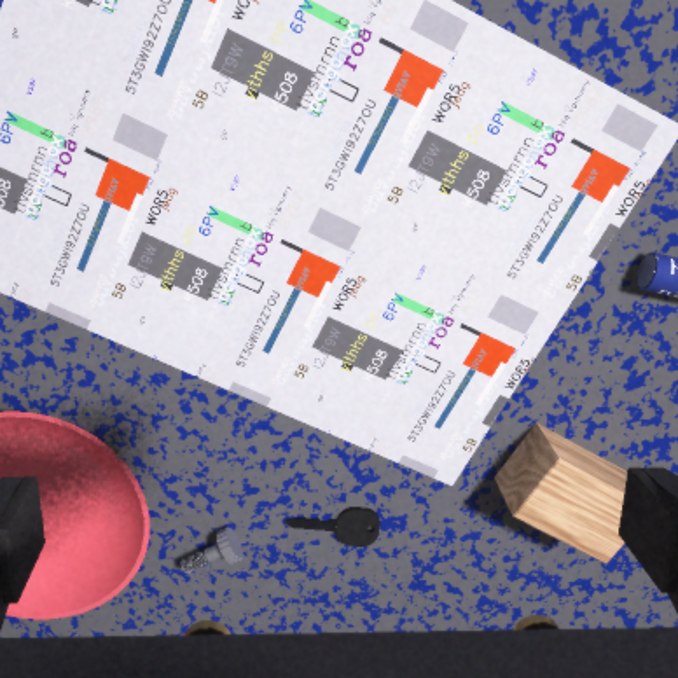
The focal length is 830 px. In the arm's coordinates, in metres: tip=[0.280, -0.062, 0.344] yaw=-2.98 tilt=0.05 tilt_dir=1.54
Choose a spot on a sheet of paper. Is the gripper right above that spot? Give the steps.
Sheet of paper: at (290, 180)
Going straight down, the gripper lands at: (295, 189)
Offset right in the picture ≈ -0.002 m
Offset up in the picture ≈ 0.004 m
Picture right, in the arm's axes = (cos(yaw), sin(yaw)) = (cos(-2.98), sin(-2.98)) = (-0.987, -0.161)
Picture up, in the arm's axes = (-sin(yaw), cos(yaw)) = (0.161, -0.987)
Move = offset right * picture right + offset up * picture up = -0.002 * (-0.987, -0.161) + 0.004 * (0.161, -0.987) = (0.003, -0.004) m
Target = tip + move = (0.280, -0.062) + (0.003, -0.004) = (0.283, -0.066) m
Distance to move = sqrt(0.003^2 + (-0.004)^2) = 0.005 m
Lined up (within 0.02 m)? 0.005 < 0.02, so yes
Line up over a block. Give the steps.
Block: at (565, 491)
Going straight down, the gripper lands at: (295, 189)
Offset right in the picture ≈ 0.131 m
Offset up in the picture ≈ -0.142 m
Picture right, in the arm's axes = (cos(yaw), sin(yaw)) = (cos(-2.98), sin(-2.98)) = (-0.987, -0.161)
Picture up, in the arm's axes = (-sin(yaw), cos(yaw)) = (0.161, -0.987)
Move = offset right * picture right + offset up * picture up = 0.131 * (-0.987, -0.161) + (-0.142) * (0.161, -0.987) = (-0.152, 0.119) m
Target = tip + move = (0.280, -0.062) + (-0.152, 0.119) = (0.128, 0.057) m
Distance to move = sqrt((-0.152)^2 + 0.119^2) = 0.193 m
Lined up before moving (within 0.02 m)? 0.193 >= 0.02, so no
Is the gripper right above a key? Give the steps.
Key: at (345, 526)
Going straight down, the gripper lands at: (295, 189)
Offset right in the picture ≈ 0.027 m
Offset up in the picture ≈ -0.185 m
Picture right, in the arm's axes = (cos(yaw), sin(yaw)) = (cos(-2.98), sin(-2.98)) = (-0.987, -0.161)
Picture up, in the arm's axes = (-sin(yaw), cos(yaw)) = (0.161, -0.987)
Move = offset right * picture right + offset up * picture up = 0.027 * (-0.987, -0.161) + (-0.185) * (0.161, -0.987) = (-0.056, 0.178) m
Target = tip + move = (0.280, -0.062) + (-0.056, 0.178) = (0.224, 0.116) m
Distance to move = sqrt((-0.056)^2 + 0.178^2) = 0.187 m
Lined up (within 0.02 m)? 0.187 >= 0.02, so no
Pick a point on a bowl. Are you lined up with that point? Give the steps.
Bowl: at (74, 504)
Going straight down, the gripper lands at: (295, 189)
Offset right in the picture ≈ -0.122 m
Offset up in the picture ≈ -0.168 m
Picture right, in the arm's axes = (cos(yaw), sin(yaw)) = (cos(-2.98), sin(-2.98)) = (-0.987, -0.161)
Picture up, in the arm's axes = (-sin(yaw), cos(yaw)) = (0.161, -0.987)
Move = offset right * picture right + offset up * picture up = -0.122 * (-0.987, -0.161) + (-0.168) * (0.161, -0.987) = (0.093, 0.185) m
Target = tip + move = (0.280, -0.062) + (0.093, 0.185) = (0.373, 0.123) m
Distance to move = sqrt(0.093^2 + 0.185^2) = 0.207 m
Lined up (within 0.02 m)? 0.207 >= 0.02, so no
